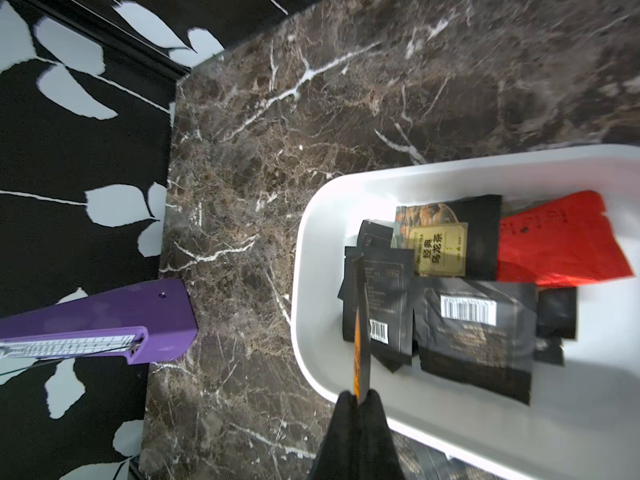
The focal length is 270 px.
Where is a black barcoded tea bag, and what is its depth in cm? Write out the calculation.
Position in the image: (474, 317)
Edges: (468, 383), (476, 280)
Size in the image = √((476 - 468)² + (383 - 280)²) = 103 px
True size ≈ 7.5 cm
Depth = focal length × true size / size in the image = 270 × 7.5 / 103 = 19.7 cm
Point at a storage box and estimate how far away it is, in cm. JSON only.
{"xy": [637, 412], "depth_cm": 15.1}
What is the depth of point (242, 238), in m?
0.380
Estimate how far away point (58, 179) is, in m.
0.422
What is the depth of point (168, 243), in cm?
49.7
